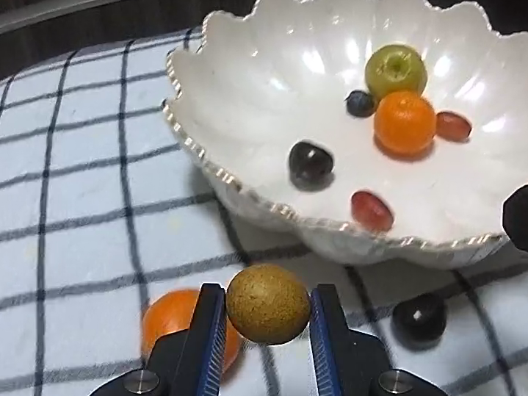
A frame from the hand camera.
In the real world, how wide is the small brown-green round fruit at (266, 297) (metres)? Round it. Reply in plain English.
Approximately 0.02m.
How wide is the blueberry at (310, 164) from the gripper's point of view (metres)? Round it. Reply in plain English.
Looks like 0.03m.
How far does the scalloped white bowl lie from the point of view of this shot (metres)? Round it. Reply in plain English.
It's about 0.35m away.
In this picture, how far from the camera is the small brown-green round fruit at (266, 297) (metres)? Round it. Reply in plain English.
Maybe 0.11m.
